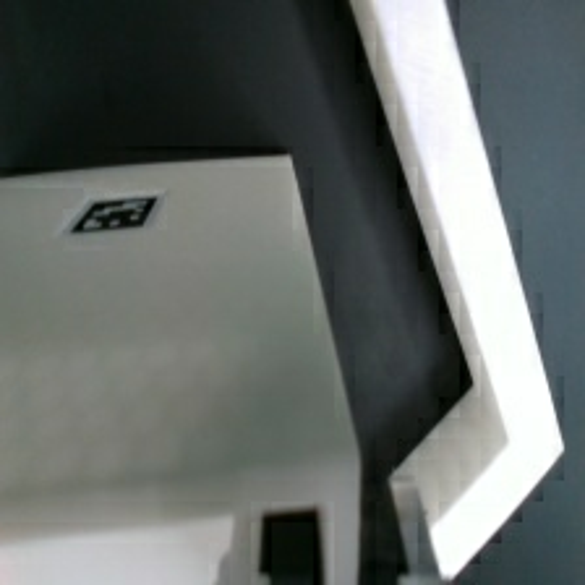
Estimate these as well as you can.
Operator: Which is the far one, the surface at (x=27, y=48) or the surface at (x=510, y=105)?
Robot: The surface at (x=510, y=105).
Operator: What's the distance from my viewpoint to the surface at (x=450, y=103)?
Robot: 14.3 centimetres.
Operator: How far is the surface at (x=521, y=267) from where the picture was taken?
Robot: 19.1 centimetres.
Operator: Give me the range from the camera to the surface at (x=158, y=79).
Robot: 15.9 centimetres.
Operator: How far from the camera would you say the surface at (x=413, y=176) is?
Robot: 16.3 centimetres.
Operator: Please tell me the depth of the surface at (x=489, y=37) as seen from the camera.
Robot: 17.0 centimetres.
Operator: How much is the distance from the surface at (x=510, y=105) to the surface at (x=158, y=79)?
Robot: 14.5 centimetres.
